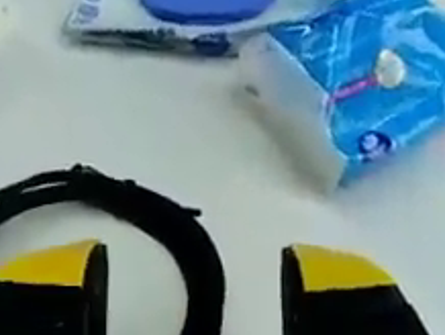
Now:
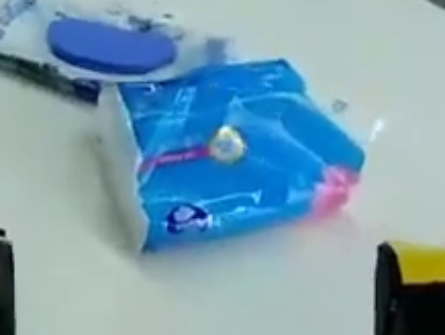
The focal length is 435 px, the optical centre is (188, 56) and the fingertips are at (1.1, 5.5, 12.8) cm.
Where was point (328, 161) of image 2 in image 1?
out of view
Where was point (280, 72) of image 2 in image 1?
out of view
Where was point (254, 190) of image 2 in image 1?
[418, 106]
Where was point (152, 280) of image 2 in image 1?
[351, 214]
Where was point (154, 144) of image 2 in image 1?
[331, 81]
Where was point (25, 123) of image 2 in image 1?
[159, 93]
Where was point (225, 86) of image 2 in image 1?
[371, 12]
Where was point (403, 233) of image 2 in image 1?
out of view
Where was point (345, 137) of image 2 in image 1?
out of view
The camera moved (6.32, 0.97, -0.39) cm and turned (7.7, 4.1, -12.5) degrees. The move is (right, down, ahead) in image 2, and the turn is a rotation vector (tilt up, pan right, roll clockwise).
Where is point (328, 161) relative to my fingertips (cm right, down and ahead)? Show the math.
In image 1: out of view, so can't triangulate
Depth by eye ≈ 23.2 cm
Right of the camera ≈ 7.9 cm
Down from the camera ≈ 5.9 cm
Offset = (right, down, depth) − fingertips = (7.9, 5.9, 23.2) − (1.1, 5.5, 12.8) = (6.8, 0.4, 10.4) cm
Between the fingers? no
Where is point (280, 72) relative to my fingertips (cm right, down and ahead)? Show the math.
In image 1: out of view, so can't triangulate
Depth by eye ≈ 25.4 cm
Right of the camera = (x − centre x) × depth / focal length = (280 − 188) × 25.4 / 435 = 5.4 cm
Down from the camera = (y − centre y) × depth / focal length = (72 − 56) × 25.4 / 435 = 0.9 cm
Offset = (right, down, depth) − fingertips = (5.4, 0.9, 25.4) − (1.1, 5.5, 12.8) = (4.3, -4.6, 12.6) cm
Between the fingers? no
